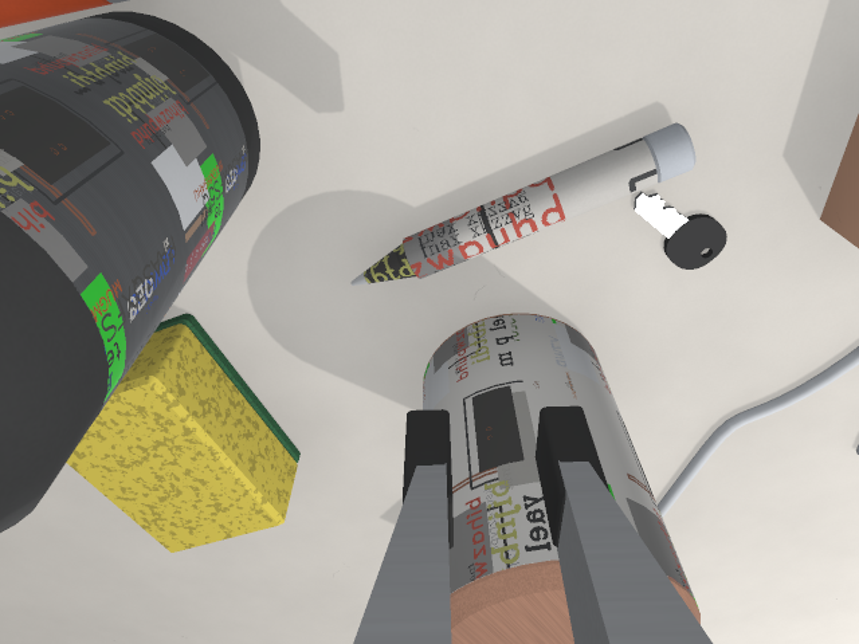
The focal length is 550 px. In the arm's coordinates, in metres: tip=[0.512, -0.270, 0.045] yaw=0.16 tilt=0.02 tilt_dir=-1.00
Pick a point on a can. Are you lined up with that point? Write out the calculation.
Can: pixel (502, 479)
Going straight down, the gripper lands at: (468, 248)
Offset right in the image ≈ 0.005 m
Offset up in the image ≈ -0.037 m
Image right, in the arm's axes = (cos(yaw), sin(yaw)) = (cos(0.16), sin(0.16)) = (0.987, 0.159)
Image up, in the arm's axes = (-sin(yaw), cos(yaw)) = (-0.159, 0.987)
Move = offset right · image right + offset up · image up = 0.005 · (0.987, 0.159) + (-0.037) · (-0.159, 0.987) = (0.011, -0.036) m
Goal = tip + move = (0.512, -0.270) + (0.011, -0.036) = (0.523, -0.306) m
Length of the move = √(0.011² + (-0.036)²) = 0.038 m
Lined up (within 0.02 m)? 0.038 ≥ 0.02, so no
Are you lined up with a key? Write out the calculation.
Key: pixel (682, 232)
Going straight down, the gripper lands at: (468, 248)
Offset right in the image ≈ 0.075 m
Offset up in the image ≈ -0.004 m
Image right, in the arm's axes = (cos(yaw), sin(yaw)) = (cos(0.16), sin(0.16)) = (0.987, 0.159)
Image up, in the arm's axes = (-sin(yaw), cos(yaw)) = (-0.159, 0.987)
Move = offset right · image right + offset up · image up = 0.075 · (0.987, 0.159) + (-0.004) · (-0.159, 0.987) = (0.075, 0.008) m
Goal = tip + move = (0.512, -0.270) + (0.075, 0.008) = (0.587, -0.262) m
Length of the move = √(0.075² + 0.008²) = 0.075 m
Lined up (within 0.02 m)? 0.075 ≥ 0.02, so no
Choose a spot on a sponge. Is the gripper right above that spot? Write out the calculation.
Sponge: pixel (188, 444)
Going straight down, the gripper lands at: (468, 248)
Offset right in the image ≈ -0.103 m
Offset up in the image ≈ -0.062 m
Image right, in the arm's axes = (cos(yaw), sin(yaw)) = (cos(0.16), sin(0.16)) = (0.987, 0.159)
Image up, in the arm's axes = (-sin(yaw), cos(yaw)) = (-0.159, 0.987)
Move = offset right · image right + offset up · image up = -0.103 · (0.987, 0.159) + (-0.062) · (-0.159, 0.987) = (-0.092, -0.078) m
Goal = tip + move = (0.512, -0.270) + (-0.092, -0.078) = (0.420, -0.348) m
Length of the move = √((-0.092)² + (-0.078)²) = 0.121 m
Lined up (within 0.02 m)? 0.121 ≥ 0.02, so no
